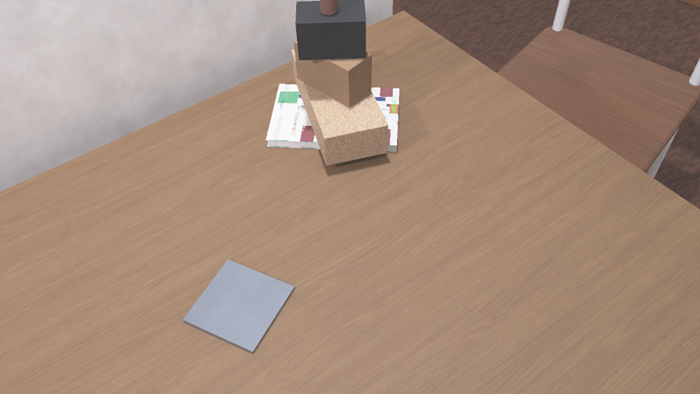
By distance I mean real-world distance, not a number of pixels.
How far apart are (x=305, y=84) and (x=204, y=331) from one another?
0.407 m

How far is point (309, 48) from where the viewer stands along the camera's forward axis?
88.6 cm

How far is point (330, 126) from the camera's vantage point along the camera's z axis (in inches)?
35.82

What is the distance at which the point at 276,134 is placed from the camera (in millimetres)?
982

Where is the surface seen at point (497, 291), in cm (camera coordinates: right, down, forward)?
(18.7, 12.1, 80.3)

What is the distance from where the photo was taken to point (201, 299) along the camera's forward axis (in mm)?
798

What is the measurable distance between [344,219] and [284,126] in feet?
0.667

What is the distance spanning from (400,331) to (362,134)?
292 millimetres

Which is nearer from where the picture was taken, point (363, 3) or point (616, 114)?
point (363, 3)

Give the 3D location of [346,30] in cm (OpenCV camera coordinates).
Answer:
(-0.5, -22.9, 86.6)

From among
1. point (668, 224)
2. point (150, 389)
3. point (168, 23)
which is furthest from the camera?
point (168, 23)

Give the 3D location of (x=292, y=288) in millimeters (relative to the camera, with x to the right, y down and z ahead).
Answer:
(-73, 116, 807)

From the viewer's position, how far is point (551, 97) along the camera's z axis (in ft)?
5.106

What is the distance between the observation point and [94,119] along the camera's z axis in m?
1.013

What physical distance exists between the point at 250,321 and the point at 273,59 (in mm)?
566

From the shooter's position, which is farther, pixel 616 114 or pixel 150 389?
pixel 616 114

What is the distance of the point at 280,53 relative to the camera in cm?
117.1

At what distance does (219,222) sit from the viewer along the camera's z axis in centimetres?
88.7

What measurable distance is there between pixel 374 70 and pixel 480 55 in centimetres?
144.3

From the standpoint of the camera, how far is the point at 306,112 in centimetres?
101.7

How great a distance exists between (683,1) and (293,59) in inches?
40.00

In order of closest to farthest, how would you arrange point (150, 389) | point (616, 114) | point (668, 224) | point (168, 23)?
point (150, 389)
point (668, 224)
point (168, 23)
point (616, 114)

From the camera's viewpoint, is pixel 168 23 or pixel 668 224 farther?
pixel 168 23
